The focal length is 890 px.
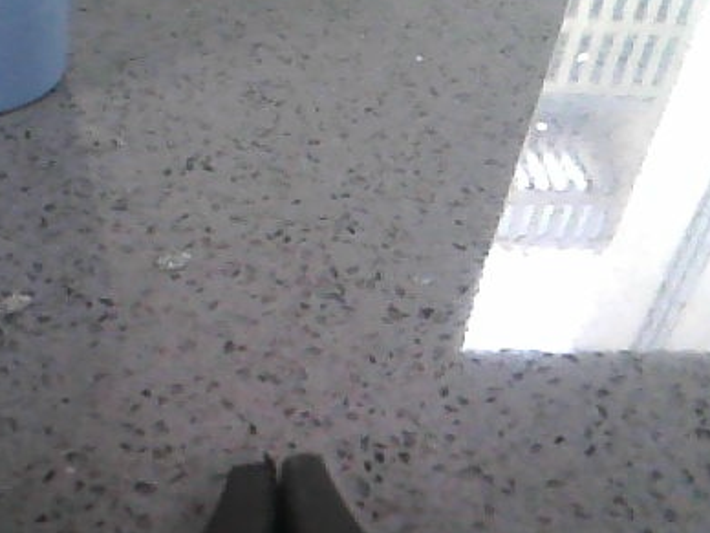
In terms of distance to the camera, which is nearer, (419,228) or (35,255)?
(35,255)

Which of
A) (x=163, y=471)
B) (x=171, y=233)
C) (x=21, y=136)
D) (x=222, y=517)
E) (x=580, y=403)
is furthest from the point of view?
(x=21, y=136)

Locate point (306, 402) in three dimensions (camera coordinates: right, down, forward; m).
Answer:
(-0.009, 0.024, 0.161)

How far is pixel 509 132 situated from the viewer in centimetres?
24.8

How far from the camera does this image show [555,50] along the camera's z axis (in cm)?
29.3

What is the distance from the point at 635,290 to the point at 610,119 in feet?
0.25

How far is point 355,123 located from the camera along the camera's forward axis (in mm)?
241

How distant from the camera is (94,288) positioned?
0.18 metres

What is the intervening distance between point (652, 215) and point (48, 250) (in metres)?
0.14

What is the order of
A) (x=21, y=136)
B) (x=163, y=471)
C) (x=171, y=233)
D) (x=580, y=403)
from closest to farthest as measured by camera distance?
(x=163, y=471), (x=580, y=403), (x=171, y=233), (x=21, y=136)

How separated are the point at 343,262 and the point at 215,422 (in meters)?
0.05

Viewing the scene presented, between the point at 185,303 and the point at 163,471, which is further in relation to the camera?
the point at 185,303

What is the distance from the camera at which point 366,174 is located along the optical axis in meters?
0.22

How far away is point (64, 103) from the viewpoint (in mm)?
230

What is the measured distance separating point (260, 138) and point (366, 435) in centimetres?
9.9

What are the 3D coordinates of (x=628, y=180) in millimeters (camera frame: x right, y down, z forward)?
(69, -22, 236)

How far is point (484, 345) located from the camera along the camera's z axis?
18.0cm

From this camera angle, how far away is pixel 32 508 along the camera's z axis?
13.6cm

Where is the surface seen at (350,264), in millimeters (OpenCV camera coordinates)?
(-1, 0, 193)

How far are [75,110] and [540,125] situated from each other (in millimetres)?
125

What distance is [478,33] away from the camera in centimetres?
29.5

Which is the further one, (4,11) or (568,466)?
(4,11)

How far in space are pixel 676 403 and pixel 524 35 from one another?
0.524 feet
